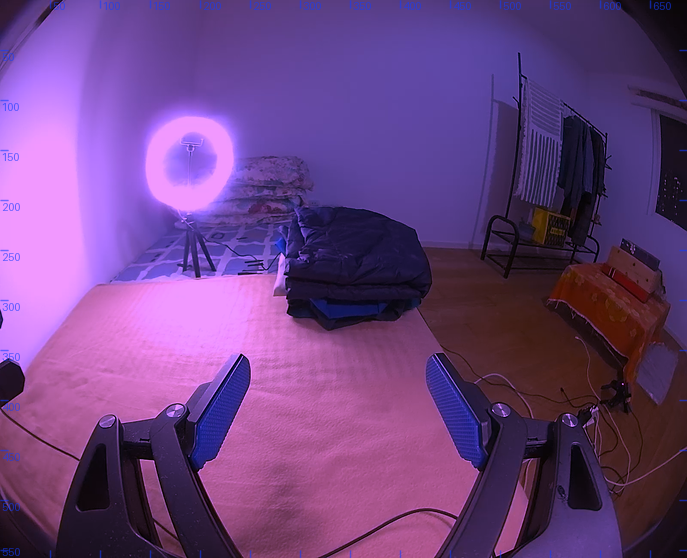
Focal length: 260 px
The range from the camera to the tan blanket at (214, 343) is 0.458 m.
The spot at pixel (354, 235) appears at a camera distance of 0.554 m.
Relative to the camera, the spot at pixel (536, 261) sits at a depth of 1.810 m.
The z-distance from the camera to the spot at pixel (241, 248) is 0.945 m.
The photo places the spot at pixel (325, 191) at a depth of 1.614 m.
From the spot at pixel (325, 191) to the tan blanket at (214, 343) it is 1.369 m.
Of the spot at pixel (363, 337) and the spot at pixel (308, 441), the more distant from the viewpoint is the spot at pixel (363, 337).
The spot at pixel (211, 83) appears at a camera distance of 1.130 m.
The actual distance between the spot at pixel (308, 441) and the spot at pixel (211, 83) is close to 1.832 m.
